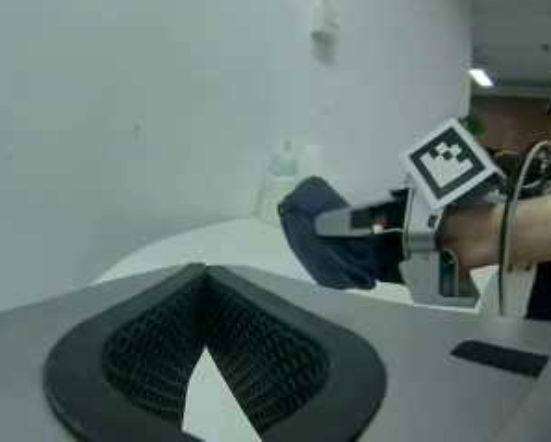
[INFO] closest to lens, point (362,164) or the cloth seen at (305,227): cloth seen at (305,227)
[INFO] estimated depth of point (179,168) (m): 0.584
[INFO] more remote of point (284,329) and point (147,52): point (147,52)
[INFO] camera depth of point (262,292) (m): 0.101
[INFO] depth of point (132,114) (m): 0.470
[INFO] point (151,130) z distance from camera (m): 0.510
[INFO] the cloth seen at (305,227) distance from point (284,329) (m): 0.292
